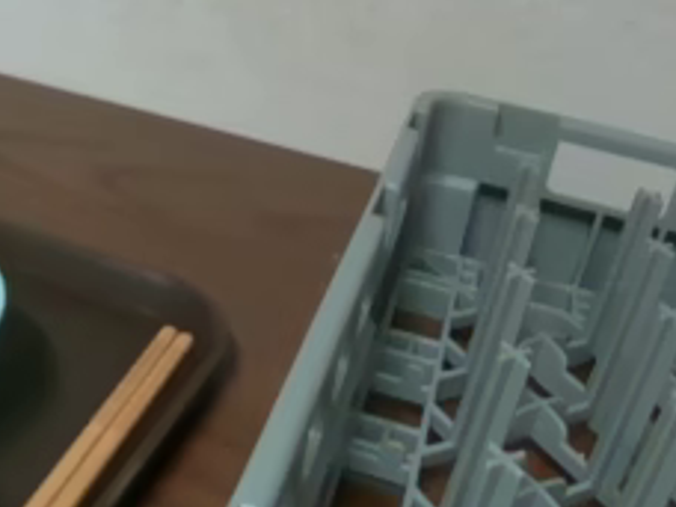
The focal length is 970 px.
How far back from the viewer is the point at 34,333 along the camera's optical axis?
0.405m

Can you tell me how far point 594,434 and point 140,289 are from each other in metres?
0.210

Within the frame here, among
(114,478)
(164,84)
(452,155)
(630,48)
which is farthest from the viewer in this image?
(164,84)

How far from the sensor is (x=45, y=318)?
415mm

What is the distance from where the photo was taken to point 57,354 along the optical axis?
0.395 metres

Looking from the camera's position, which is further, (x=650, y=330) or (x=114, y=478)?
(x=650, y=330)

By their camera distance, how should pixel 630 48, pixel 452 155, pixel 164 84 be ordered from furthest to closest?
pixel 164 84, pixel 630 48, pixel 452 155

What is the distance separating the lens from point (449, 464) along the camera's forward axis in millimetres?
380

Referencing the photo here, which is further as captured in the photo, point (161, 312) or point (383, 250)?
point (161, 312)

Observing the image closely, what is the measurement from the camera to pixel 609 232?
469mm

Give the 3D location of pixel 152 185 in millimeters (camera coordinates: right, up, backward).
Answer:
(-108, 40, -554)

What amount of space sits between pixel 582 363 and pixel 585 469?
0.086 meters

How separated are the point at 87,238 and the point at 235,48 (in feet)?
0.630

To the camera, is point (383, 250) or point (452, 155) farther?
point (452, 155)

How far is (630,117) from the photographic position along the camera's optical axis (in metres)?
0.583

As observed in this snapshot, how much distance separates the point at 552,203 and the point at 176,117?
0.285 metres

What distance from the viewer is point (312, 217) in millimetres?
554

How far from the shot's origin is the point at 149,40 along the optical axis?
629mm

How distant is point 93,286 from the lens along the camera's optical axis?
1.445 ft

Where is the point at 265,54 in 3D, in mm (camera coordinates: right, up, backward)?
(-47, 127, -616)

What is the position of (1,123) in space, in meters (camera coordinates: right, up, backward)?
(-0.211, 0.082, -0.590)

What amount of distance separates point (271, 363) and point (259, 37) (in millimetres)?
266

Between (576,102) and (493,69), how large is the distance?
0.053 meters
